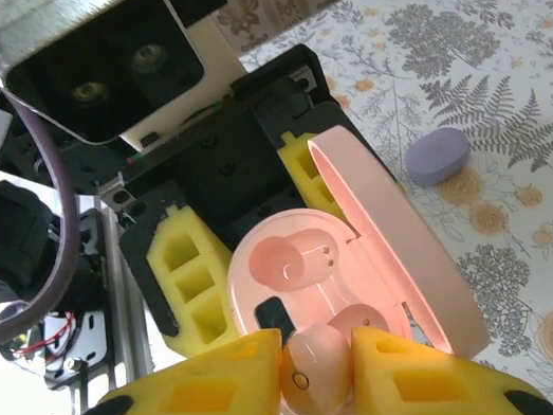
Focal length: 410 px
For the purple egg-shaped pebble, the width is 60 millimeters.
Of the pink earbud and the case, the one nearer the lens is the pink earbud.
